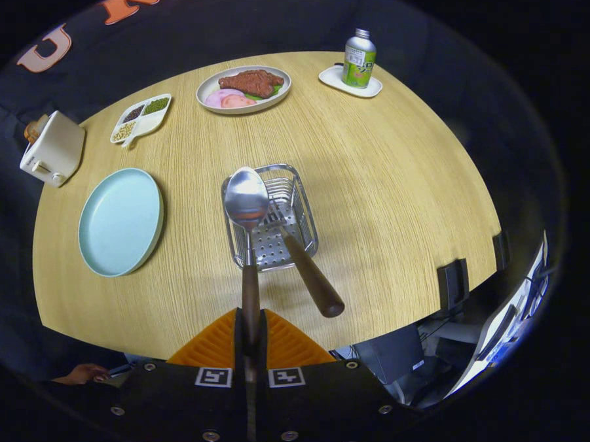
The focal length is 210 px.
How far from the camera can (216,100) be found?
1.121ft

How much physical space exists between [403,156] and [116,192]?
1.666 feet

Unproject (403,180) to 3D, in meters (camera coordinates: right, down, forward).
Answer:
(0.168, -0.069, 0.295)

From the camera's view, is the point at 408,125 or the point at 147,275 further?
the point at 408,125

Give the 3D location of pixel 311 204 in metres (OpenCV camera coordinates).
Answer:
(0.022, -0.024, 0.284)

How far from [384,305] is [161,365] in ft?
0.853

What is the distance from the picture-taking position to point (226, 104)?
337mm

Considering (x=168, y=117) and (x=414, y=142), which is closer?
(x=414, y=142)

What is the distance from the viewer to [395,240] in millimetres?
268

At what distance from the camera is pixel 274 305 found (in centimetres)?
24.6

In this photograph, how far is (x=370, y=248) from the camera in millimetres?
266

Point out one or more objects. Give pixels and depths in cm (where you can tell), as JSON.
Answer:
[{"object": "green can", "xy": [359, 59]}, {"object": "divided snack dish", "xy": [141, 118], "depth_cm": 34.8}, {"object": "wire cutlery holder", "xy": [300, 197]}, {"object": "white toaster", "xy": [53, 150]}, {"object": "spoon", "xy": [246, 200]}, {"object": "round wooden table", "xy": [384, 177], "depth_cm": 29.7}]

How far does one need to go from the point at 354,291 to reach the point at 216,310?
179 mm

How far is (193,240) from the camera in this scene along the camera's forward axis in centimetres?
27.2

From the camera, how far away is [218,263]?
263 millimetres

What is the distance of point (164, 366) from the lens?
54 mm

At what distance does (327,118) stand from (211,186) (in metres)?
0.240

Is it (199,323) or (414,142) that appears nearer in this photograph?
(199,323)
